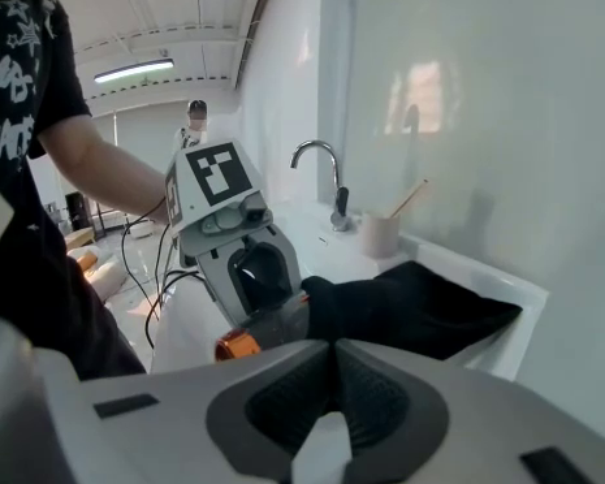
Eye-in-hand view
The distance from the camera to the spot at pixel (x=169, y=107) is 323.6 cm.
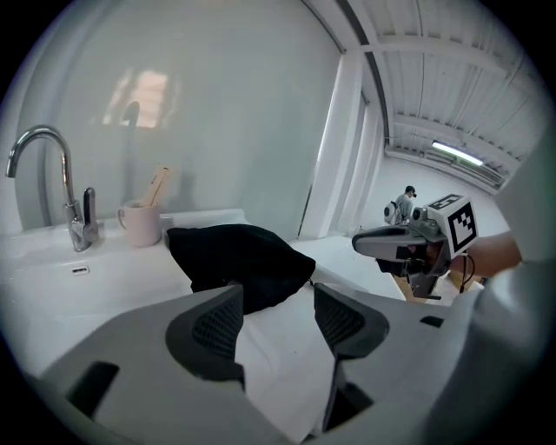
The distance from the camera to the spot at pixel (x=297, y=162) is 88.9 cm.
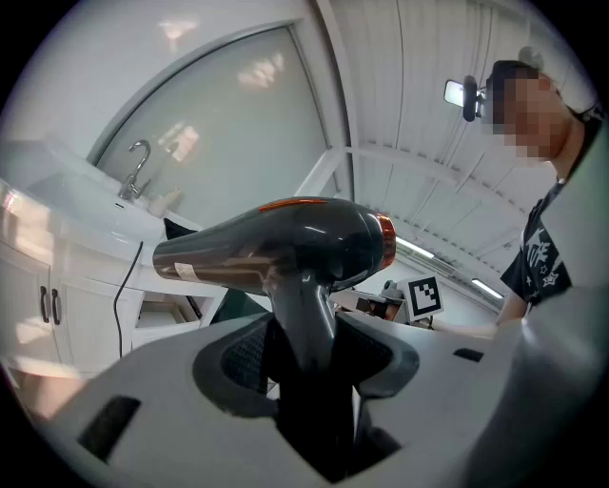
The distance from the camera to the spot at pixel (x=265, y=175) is 126.0 cm.
